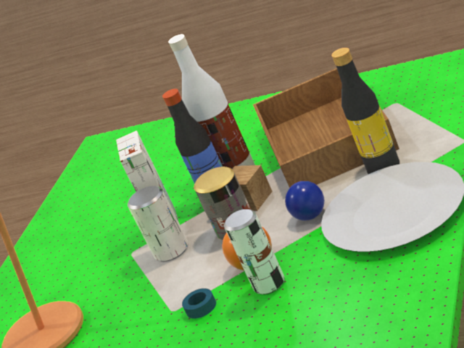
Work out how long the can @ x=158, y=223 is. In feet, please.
0.4 feet
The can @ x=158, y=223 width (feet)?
0.2 feet
